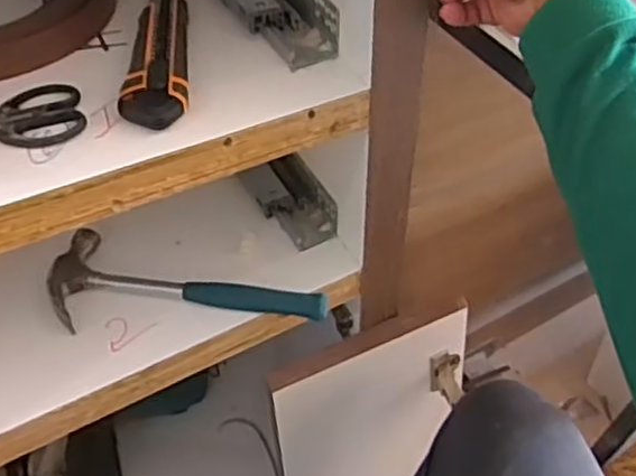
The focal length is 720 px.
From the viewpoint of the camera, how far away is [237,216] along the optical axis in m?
0.761

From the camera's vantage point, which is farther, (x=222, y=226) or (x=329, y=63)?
(x=222, y=226)

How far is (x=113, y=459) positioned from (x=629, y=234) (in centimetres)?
84.1

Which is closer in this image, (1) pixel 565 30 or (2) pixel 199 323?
(1) pixel 565 30

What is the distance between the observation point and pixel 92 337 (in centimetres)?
66.7

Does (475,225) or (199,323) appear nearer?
(199,323)

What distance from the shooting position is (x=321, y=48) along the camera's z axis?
588mm

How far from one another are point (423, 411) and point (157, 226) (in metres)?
0.383

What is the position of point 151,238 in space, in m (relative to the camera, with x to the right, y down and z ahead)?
(-0.156, -0.005, 0.738)

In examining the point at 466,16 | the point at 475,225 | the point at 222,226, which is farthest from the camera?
the point at 475,225

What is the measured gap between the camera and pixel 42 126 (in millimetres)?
517

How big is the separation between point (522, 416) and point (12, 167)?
0.448m

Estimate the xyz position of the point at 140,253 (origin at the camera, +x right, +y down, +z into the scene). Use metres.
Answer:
(-0.163, 0.010, 0.724)

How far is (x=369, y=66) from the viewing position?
1.767 feet

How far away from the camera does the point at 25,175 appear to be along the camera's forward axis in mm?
491

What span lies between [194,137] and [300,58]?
114mm

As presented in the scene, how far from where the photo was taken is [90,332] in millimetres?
671

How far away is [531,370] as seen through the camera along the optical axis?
1.163 m

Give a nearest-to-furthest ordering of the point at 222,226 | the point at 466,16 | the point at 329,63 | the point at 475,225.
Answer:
1. the point at 466,16
2. the point at 329,63
3. the point at 222,226
4. the point at 475,225

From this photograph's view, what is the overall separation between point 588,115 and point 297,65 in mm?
270

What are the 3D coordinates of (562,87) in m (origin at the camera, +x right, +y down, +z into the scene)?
(0.139, -0.085, 0.387)

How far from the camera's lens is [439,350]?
33.19 inches

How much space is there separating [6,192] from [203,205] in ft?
0.973
